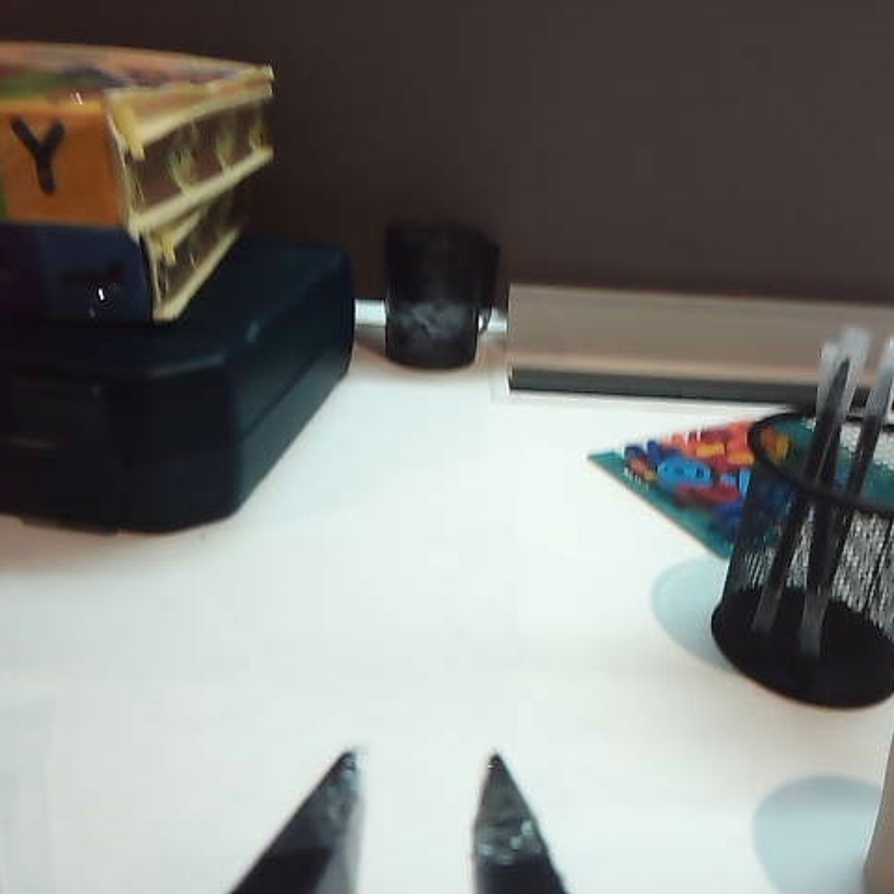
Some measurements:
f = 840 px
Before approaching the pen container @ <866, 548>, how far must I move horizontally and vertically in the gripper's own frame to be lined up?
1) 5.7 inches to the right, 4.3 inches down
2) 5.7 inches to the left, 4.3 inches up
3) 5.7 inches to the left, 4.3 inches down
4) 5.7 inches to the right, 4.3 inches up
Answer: 1) 5.7 inches to the right, 4.3 inches down
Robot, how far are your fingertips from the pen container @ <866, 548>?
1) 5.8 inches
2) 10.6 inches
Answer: 2) 10.6 inches
